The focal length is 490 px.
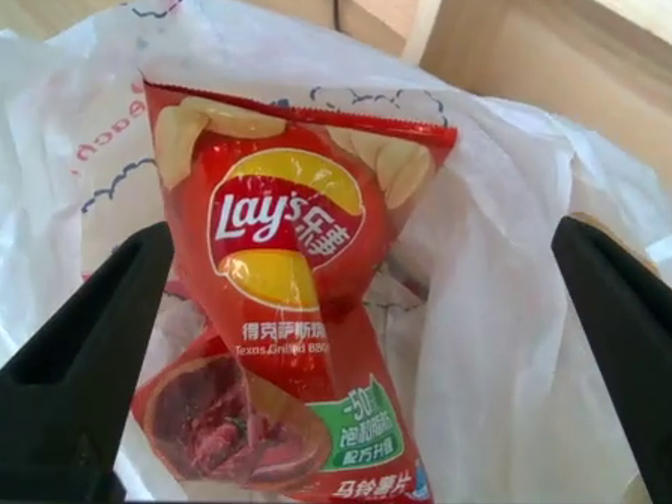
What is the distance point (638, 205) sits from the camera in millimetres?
224

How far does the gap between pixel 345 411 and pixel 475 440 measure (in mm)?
98

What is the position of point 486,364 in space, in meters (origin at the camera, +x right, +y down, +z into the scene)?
(0.079, 0.059, 0.258)

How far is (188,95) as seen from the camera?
0.675ft

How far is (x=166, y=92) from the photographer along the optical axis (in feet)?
0.672

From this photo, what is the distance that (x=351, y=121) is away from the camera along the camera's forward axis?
0.784 ft

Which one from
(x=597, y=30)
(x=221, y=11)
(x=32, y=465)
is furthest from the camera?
(x=597, y=30)

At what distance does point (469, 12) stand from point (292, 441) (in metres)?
0.323

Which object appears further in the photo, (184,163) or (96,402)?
(184,163)

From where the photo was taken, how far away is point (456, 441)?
9.65 inches

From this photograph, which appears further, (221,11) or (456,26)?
(456,26)

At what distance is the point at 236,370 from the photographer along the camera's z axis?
174 millimetres

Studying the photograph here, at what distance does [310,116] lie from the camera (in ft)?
0.751

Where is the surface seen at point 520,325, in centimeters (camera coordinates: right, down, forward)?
(9.7, 3.9, 25.8)

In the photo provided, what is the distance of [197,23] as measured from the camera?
234 millimetres

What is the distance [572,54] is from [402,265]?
0.703ft

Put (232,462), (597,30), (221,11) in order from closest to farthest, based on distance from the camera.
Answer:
1. (232,462)
2. (221,11)
3. (597,30)

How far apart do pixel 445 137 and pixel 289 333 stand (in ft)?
0.479

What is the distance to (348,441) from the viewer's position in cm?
18.1

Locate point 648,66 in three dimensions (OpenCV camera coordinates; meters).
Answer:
(0.209, -0.124, 0.330)

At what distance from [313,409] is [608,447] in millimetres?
150

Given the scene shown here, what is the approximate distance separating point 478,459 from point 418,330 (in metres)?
0.075

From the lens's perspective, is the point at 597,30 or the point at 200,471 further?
the point at 597,30
